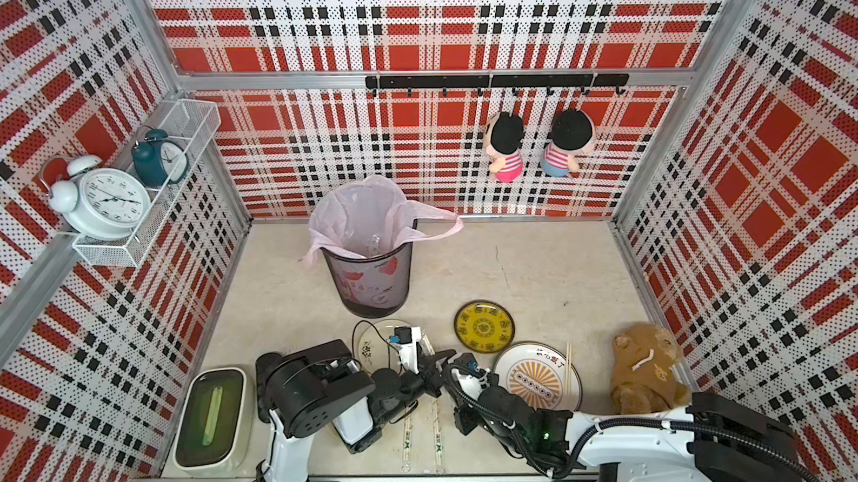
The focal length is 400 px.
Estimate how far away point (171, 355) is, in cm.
91.0
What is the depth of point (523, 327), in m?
0.999
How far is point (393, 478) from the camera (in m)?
0.787
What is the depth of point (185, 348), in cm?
97.3
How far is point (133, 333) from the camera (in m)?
0.795
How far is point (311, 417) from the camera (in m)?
0.481
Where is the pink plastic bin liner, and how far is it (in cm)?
(372, 216), 98.7 cm
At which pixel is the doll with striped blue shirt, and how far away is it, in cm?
(573, 134), 93.9 cm
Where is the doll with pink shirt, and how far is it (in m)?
(505, 133), 0.962 m
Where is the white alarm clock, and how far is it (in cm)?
(105, 203), 63.8 cm
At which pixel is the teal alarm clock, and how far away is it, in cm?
(159, 161), 72.2 cm
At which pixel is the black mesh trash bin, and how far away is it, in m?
(370, 287), 0.891 m
